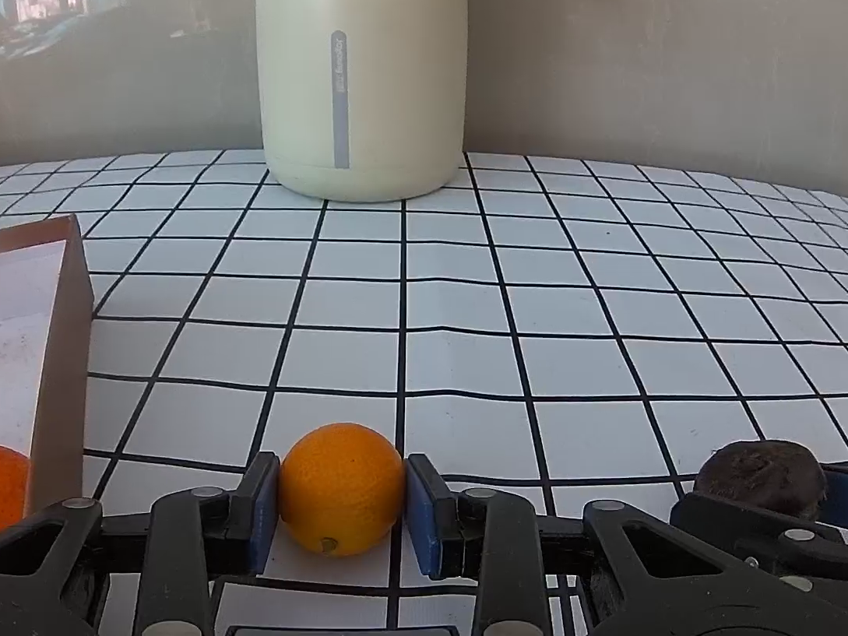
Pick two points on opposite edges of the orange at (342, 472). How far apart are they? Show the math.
Actual size ≈ 3.3 cm
Edges: (338, 557), (345, 423)
Size in the image = √((345 − 338)² + (557 − 423)²) = 134 px
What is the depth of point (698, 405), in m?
0.190
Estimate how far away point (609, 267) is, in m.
0.276
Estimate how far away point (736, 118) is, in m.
0.390
